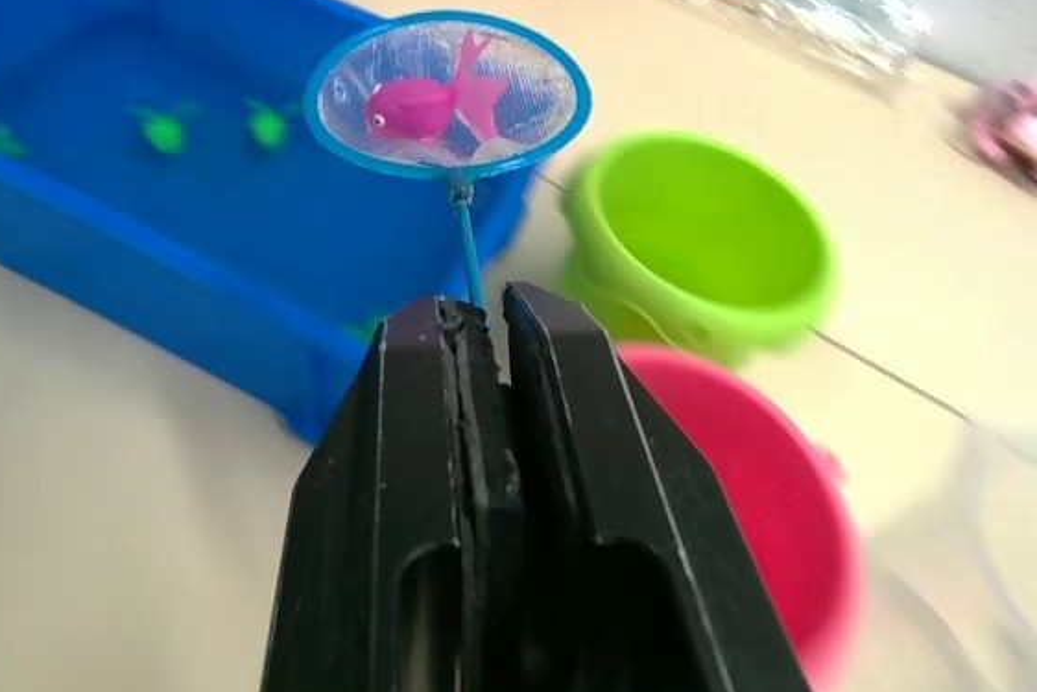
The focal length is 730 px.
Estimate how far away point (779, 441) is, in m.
0.234
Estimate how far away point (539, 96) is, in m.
0.203
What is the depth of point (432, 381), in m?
0.069
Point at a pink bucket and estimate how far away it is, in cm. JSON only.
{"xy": [775, 478], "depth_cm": 23.5}
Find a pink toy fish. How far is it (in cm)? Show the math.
Location: (412, 109)
Edge pixels: (377, 86), (506, 86)
Size in pixels = 506 − 377 = 129 px
Physical size ≈ 3.7 cm
Distance from the camera = focal length × physical size / size in pixels = 730 × 3.7 / 129 = 20.9 cm
